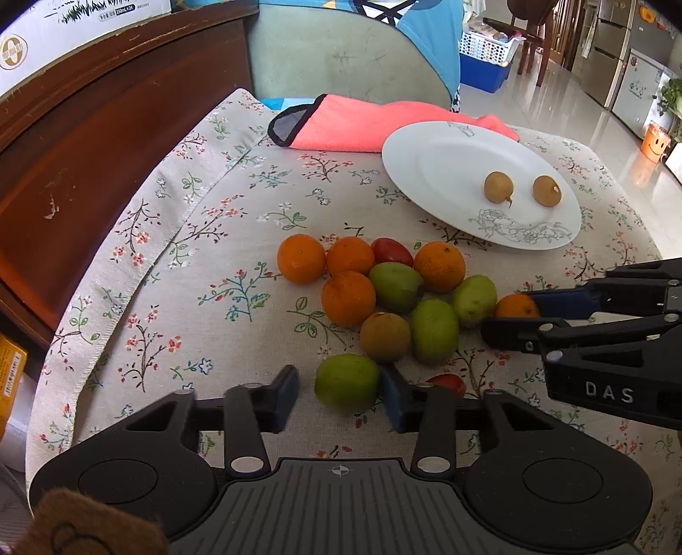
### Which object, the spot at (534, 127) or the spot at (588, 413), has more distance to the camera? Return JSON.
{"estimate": "spot at (534, 127)"}

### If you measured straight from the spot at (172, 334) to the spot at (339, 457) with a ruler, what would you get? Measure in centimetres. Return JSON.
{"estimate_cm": 12.9}

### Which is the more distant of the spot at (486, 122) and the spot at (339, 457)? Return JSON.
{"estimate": "spot at (486, 122)"}

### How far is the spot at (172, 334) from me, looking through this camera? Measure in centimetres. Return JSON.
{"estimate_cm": 18.6}

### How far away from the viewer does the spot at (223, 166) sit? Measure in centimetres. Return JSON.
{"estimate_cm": 29.4}

